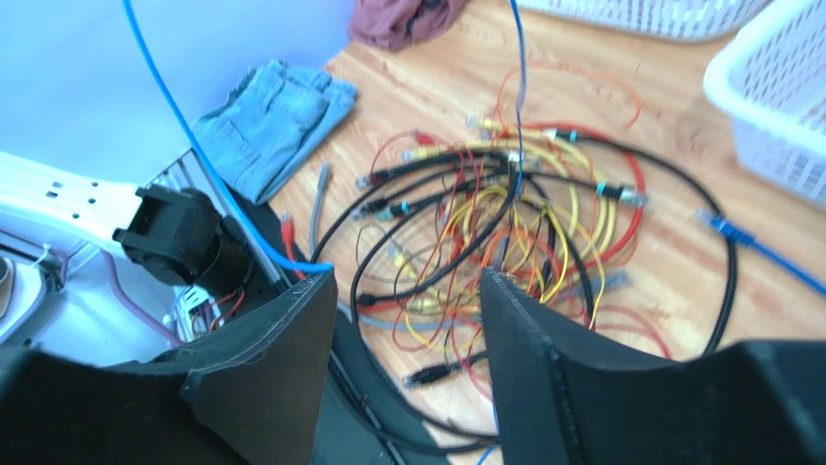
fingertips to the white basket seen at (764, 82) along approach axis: 221 mm.
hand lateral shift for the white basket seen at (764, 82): Right: 286 mm.
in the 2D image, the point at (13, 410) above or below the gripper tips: Below.
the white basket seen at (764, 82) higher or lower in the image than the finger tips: Higher.
